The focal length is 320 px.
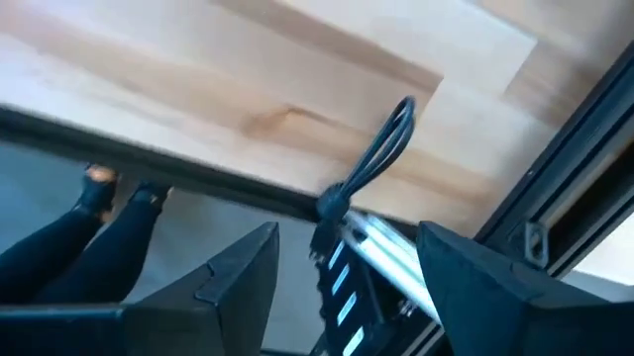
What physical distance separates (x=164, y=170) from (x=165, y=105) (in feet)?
0.138

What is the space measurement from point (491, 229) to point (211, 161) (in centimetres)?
20.3

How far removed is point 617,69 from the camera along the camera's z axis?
0.597 feet

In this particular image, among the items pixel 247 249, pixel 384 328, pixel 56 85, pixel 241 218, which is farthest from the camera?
pixel 241 218

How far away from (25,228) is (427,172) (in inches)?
57.43

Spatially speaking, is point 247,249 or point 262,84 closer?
point 247,249

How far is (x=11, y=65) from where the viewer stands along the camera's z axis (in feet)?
0.515

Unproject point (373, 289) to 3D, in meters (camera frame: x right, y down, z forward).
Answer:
(0.053, 0.117, 0.340)

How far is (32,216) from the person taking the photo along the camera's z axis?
3.600 feet

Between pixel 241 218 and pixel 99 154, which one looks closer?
pixel 99 154

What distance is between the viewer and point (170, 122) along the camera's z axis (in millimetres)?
179

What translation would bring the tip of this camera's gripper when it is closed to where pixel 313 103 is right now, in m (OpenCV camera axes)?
(-0.016, -0.061, 0.072)

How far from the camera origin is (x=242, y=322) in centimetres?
7.0

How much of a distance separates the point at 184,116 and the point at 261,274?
0.420ft

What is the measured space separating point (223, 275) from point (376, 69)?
142 mm

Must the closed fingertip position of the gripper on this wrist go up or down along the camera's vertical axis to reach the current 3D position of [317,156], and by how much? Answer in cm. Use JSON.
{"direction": "up", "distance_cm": 3.2}

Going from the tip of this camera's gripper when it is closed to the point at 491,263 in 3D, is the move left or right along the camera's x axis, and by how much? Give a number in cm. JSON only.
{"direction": "right", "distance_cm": 2.8}

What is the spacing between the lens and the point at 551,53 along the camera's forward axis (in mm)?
177

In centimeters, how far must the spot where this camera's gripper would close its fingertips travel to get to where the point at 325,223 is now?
10.3

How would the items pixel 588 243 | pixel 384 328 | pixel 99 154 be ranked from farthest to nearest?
pixel 384 328 → pixel 588 243 → pixel 99 154

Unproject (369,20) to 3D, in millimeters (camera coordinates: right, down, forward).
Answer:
(23, -79, 160)

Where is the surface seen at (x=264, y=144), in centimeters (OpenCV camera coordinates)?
(-3.5, -2.0, 19.2)

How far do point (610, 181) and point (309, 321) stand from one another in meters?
1.795

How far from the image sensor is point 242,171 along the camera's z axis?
201 mm

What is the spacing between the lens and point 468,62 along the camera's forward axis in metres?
0.176

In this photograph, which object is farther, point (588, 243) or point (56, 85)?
point (588, 243)

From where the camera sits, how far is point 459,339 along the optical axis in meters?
0.081
